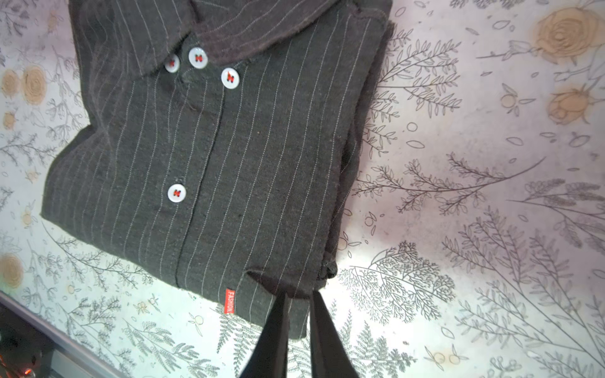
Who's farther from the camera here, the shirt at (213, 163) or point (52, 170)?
Point (52, 170).
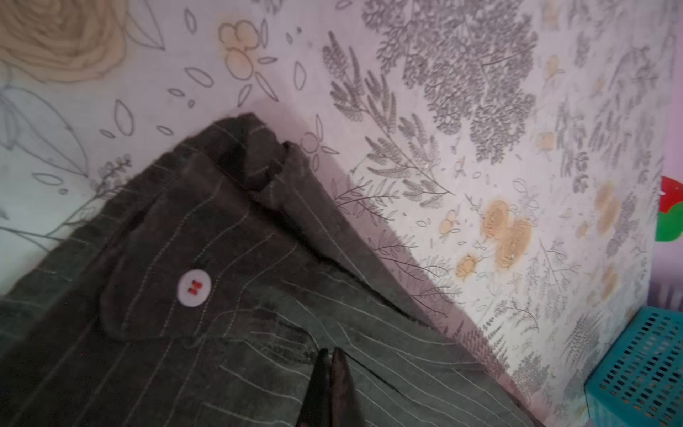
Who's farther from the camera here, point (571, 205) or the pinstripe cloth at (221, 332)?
Point (571, 205).
